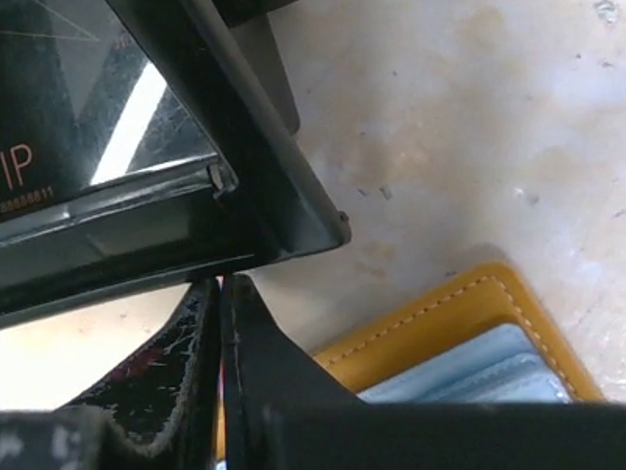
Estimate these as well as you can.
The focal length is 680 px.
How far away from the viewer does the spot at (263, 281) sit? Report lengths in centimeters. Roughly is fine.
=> around 16 centimeters
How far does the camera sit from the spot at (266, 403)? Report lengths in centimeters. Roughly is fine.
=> around 8 centimeters
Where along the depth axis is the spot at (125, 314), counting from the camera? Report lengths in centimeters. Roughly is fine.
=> around 17 centimeters
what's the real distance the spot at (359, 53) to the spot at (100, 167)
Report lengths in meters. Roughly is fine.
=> around 0.07 meters
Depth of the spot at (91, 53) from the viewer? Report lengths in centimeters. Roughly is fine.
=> around 16 centimeters
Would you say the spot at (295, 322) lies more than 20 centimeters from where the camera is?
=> no
